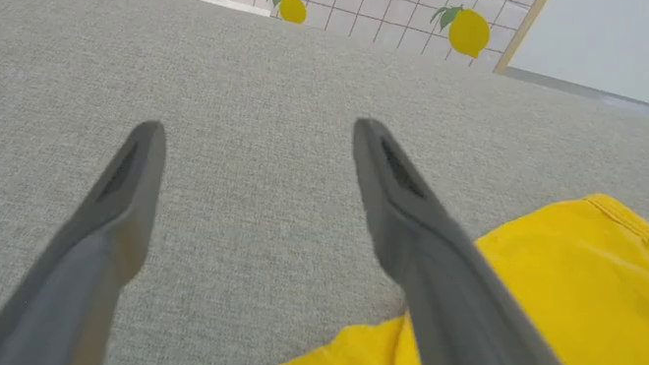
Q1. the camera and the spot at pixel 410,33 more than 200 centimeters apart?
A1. No

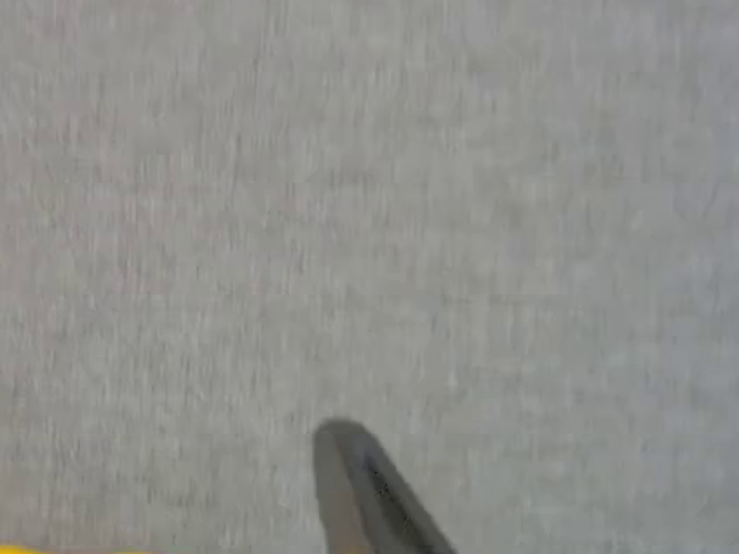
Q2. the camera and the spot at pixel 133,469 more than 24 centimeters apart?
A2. No

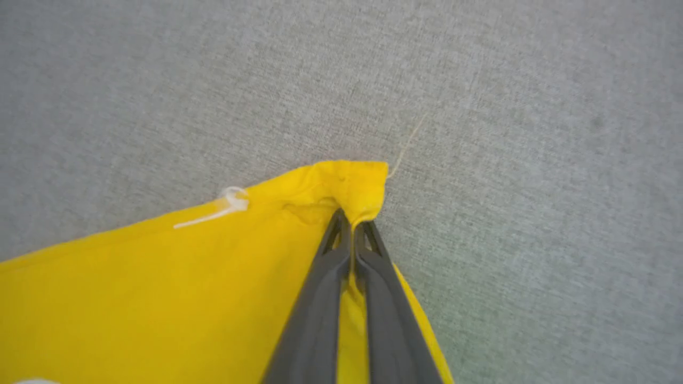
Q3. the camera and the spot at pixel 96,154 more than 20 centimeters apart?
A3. No

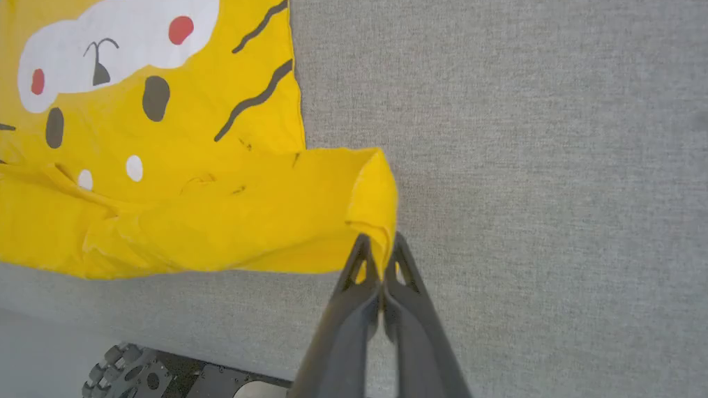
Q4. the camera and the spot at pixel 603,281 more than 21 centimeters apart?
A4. No

